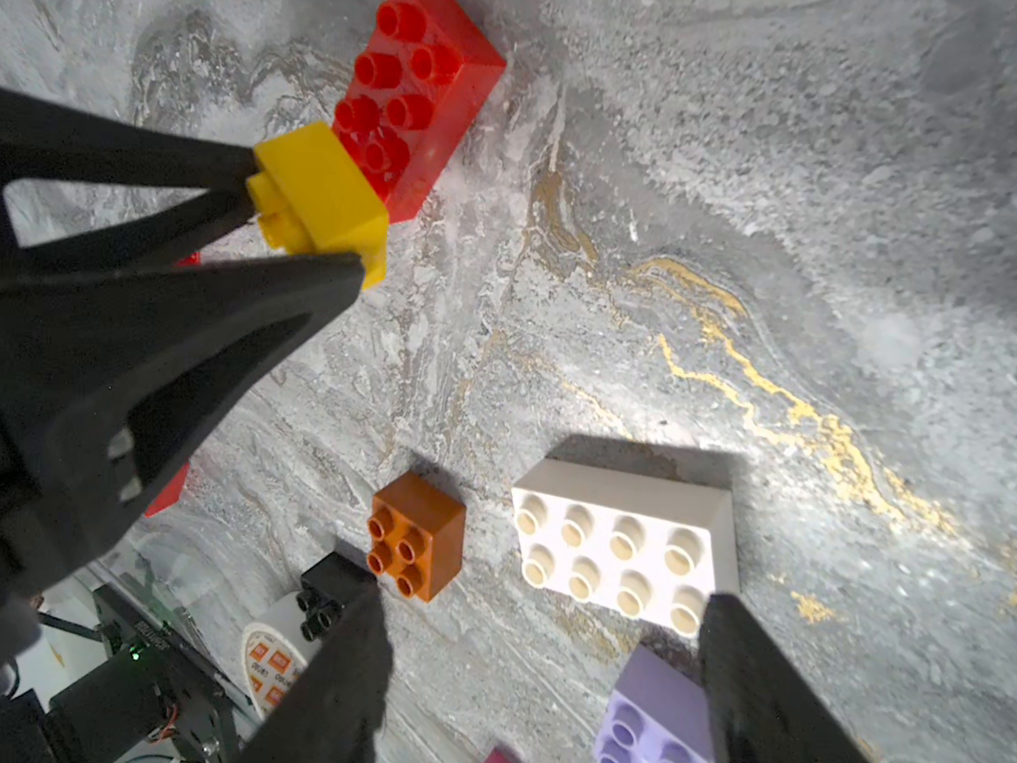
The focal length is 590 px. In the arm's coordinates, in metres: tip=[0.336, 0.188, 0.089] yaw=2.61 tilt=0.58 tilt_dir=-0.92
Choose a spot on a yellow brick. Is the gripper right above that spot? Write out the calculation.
Yellow brick: at (322, 211)
Going straight down, the gripper lands at: (710, 426)
Error right in the picture ~ -0.088 m
Error up in the picture ~ 0.054 m
Picture right, in the arm's axes = (cos(yaw), sin(yaw)) = (cos(2.61), sin(2.61)) = (-0.862, 0.507)
Picture up, in the arm's axes = (-sin(yaw), cos(yaw)) = (-0.507, -0.862)
Move = error right * picture right + error up * picture up = -0.088 * (-0.862, 0.507) + 0.054 * (-0.507, -0.862) = (0.048, -0.091) m
Goal = tip + move = (0.336, 0.188) + (0.048, -0.091) = (0.384, 0.097) m
Distance to move = sqrt(0.048**2 + (-0.091)**2) = 0.103 m
Lined up (within 0.02 m)? 0.103 >= 0.02, so no
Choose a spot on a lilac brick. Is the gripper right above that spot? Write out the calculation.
Lilac brick: at (655, 755)
Going straight down, the gripper lands at: (710, 426)
Error right in the picture ~ -0.004 m
Error up in the picture ~ -0.096 m
Picture right, in the arm's axes = (cos(yaw), sin(yaw)) = (cos(2.61), sin(2.61)) = (-0.862, 0.507)
Picture up, in the arm's axes = (-sin(yaw), cos(yaw)) = (-0.507, -0.862)
Move = error right * picture right + error up * picture up = -0.004 * (-0.862, 0.507) + (-0.096) * (-0.507, -0.862) = (0.052, 0.081) m
Goal = tip + move = (0.336, 0.188) + (0.052, 0.081) = (0.388, 0.269) m
Distance to move = sqrt(0.052**2 + 0.081**2) = 0.096 m
Lined up (within 0.02 m)? 0.096 >= 0.02, so no
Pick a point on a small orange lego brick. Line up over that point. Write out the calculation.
Small orange lego brick: at (415, 525)
Going straight down, the gripper lands at: (710, 426)
Error right in the picture ~ -0.100 m
Error up in the picture ~ -0.058 m
Picture right, in the arm's axes = (cos(yaw), sin(yaw)) = (cos(2.61), sin(2.61)) = (-0.862, 0.507)
Picture up, in the arm's axes = (-sin(yaw), cos(yaw)) = (-0.507, -0.862)
Move = error right * picture right + error up * picture up = -0.100 * (-0.862, 0.507) + (-0.058) * (-0.507, -0.862) = (0.116, -0.001) m
Goal = tip + move = (0.336, 0.188) + (0.116, -0.001) = (0.452, 0.187) m
Distance to move = sqrt(0.116**2 + (-0.001)**2) = 0.116 m
Lined up already (within 0.02 m)? 0.116 >= 0.02, so no
